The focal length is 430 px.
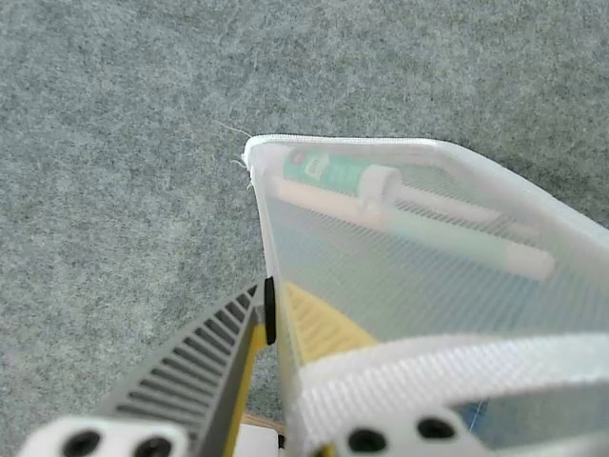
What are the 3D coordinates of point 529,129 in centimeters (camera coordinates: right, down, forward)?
(14.5, -5.7, 26.9)

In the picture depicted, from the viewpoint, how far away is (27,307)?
0.810 feet

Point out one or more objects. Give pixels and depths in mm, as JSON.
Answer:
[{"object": "green-labelled tube", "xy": [333, 171], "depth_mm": 243}]

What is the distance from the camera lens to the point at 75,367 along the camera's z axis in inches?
9.88

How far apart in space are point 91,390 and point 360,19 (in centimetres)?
26.6

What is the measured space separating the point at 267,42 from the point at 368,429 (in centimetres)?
22.5

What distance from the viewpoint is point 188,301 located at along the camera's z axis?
0.253 meters

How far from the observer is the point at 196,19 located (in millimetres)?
243

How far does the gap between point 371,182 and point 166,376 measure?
176mm

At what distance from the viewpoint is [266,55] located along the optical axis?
0.248 meters

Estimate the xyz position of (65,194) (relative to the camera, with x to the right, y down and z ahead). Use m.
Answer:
(-0.129, -0.015, 0.244)

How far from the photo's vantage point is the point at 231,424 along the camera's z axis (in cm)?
9.2

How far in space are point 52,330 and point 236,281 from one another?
108 mm

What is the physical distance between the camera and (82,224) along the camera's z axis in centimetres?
24.6

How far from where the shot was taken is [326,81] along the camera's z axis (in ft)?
0.831
